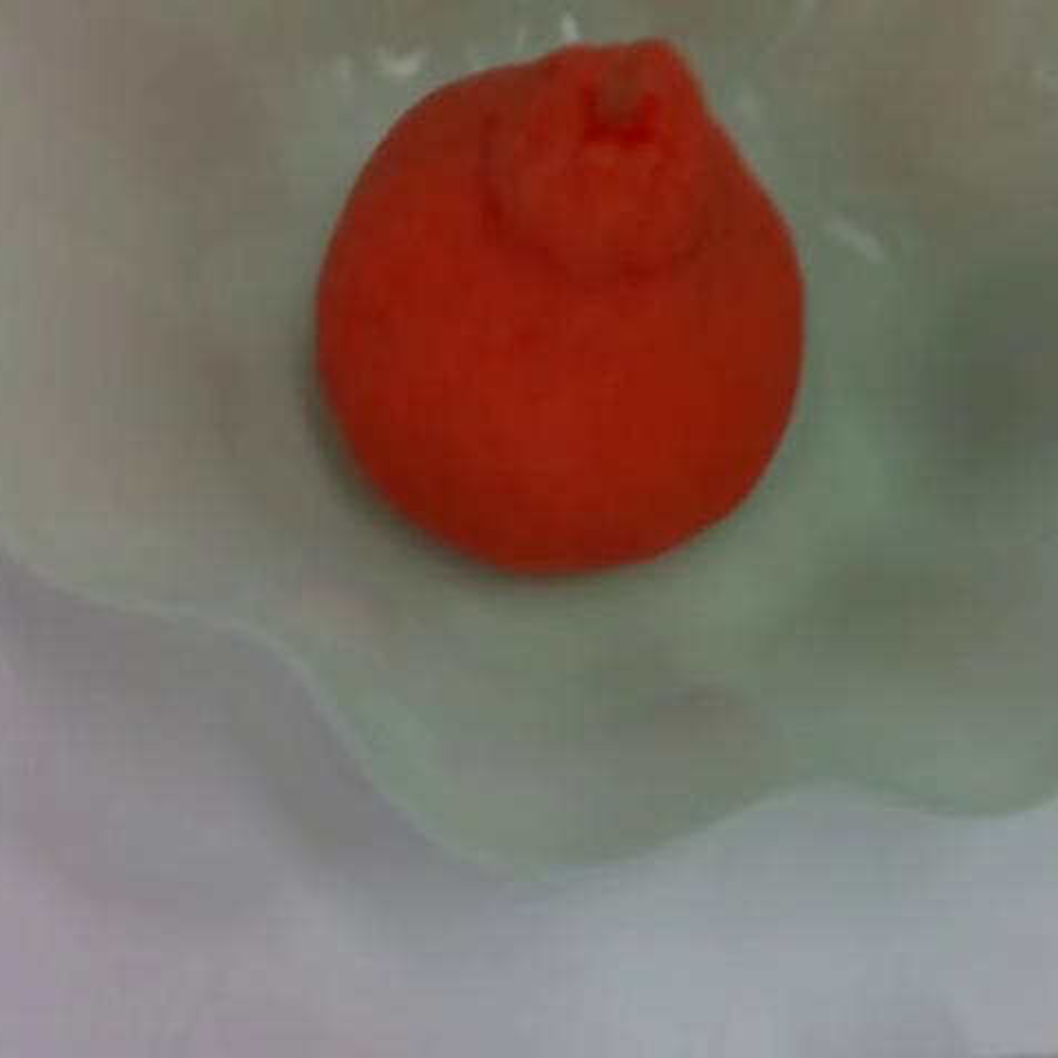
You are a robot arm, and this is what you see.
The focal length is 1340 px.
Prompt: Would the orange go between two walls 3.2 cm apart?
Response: No.

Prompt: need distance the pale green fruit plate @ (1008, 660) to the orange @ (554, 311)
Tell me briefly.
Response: Just about 8.9 cm.

